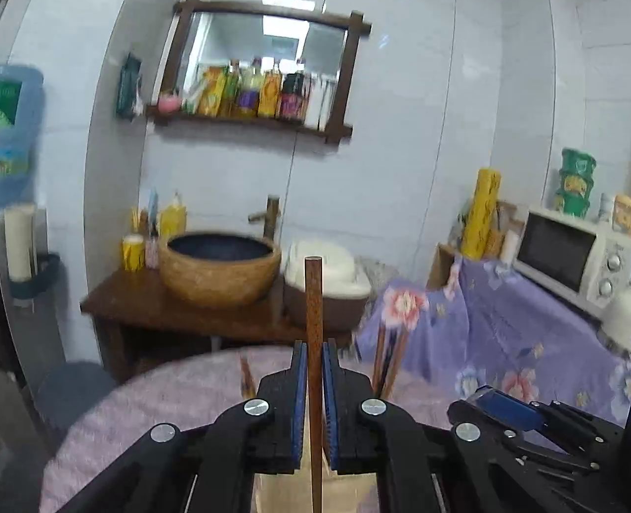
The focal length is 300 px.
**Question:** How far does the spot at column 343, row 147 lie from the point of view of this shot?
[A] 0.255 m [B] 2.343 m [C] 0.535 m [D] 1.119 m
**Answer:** D

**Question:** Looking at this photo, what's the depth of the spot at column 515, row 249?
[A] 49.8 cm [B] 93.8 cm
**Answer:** B

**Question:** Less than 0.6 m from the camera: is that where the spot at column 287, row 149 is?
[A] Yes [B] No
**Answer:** B

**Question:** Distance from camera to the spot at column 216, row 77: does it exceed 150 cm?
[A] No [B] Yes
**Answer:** A

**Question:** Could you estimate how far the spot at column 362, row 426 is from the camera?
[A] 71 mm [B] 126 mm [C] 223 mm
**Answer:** A

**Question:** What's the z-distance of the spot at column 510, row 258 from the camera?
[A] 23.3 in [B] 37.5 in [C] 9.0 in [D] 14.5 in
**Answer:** B

